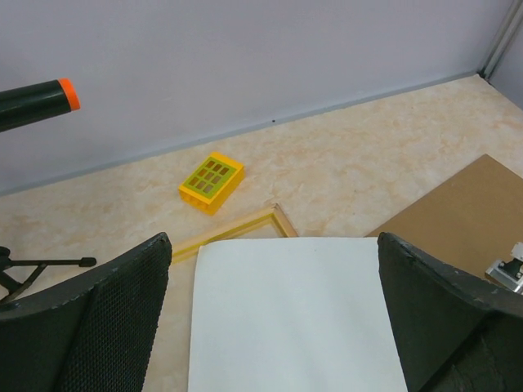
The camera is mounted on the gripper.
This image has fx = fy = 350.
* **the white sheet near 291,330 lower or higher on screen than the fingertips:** lower
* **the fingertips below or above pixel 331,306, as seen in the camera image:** above
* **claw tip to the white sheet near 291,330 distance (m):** 0.349
